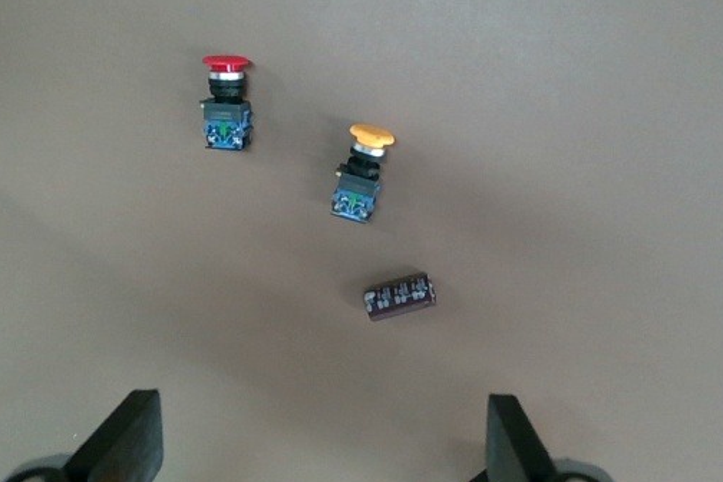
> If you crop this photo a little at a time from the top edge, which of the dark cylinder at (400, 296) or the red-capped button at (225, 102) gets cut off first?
the red-capped button
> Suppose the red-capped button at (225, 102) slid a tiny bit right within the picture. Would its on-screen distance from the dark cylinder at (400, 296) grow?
no
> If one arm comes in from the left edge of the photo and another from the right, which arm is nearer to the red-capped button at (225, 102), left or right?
left
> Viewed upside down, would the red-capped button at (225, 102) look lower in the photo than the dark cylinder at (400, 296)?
yes
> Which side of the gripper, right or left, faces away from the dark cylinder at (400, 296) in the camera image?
left
